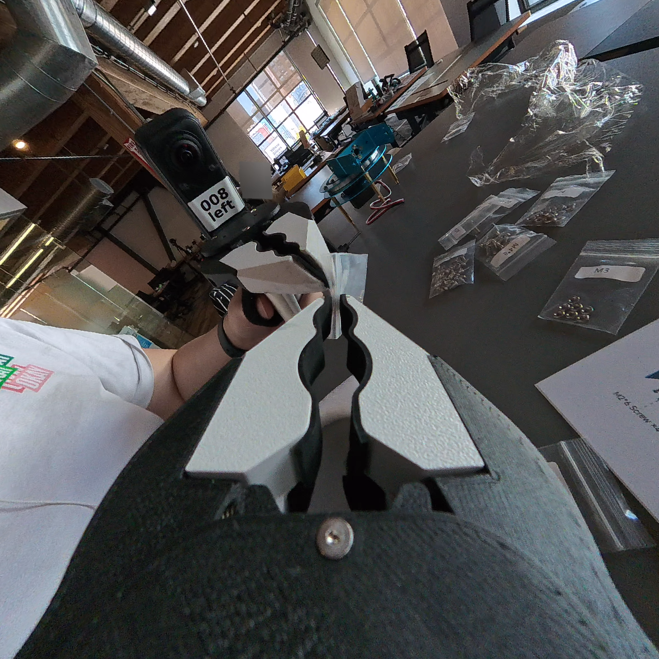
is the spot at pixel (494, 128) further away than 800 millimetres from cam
no

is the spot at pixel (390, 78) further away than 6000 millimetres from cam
no

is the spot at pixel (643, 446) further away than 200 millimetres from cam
no

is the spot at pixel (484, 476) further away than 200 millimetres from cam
no

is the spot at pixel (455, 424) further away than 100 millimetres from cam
no

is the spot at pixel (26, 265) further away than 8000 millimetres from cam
no

